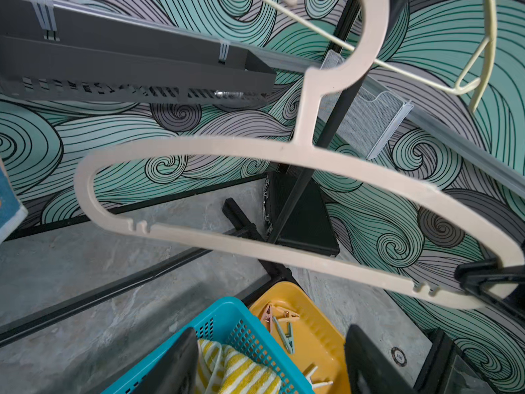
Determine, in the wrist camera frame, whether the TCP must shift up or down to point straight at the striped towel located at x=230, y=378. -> Down
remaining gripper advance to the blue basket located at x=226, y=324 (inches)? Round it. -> 9 in
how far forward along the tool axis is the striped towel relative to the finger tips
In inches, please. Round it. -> 4 in
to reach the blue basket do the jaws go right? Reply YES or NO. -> NO
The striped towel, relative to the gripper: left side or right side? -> Left
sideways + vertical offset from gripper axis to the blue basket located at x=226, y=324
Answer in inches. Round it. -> Left by 3 in, down by 12 in
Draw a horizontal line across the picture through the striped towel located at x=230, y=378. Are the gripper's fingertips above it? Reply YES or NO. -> YES
